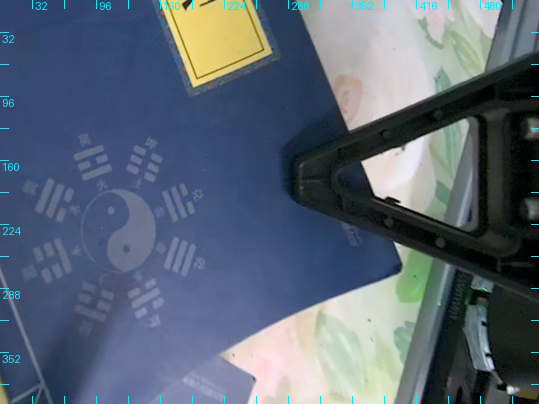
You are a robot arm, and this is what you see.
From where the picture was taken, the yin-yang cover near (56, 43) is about 132mm away.
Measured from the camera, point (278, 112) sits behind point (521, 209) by 36mm.
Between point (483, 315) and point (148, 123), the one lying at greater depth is point (483, 315).
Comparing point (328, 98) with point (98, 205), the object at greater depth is point (328, 98).
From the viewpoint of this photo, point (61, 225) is 127mm away.
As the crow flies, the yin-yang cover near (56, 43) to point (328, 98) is 98mm.
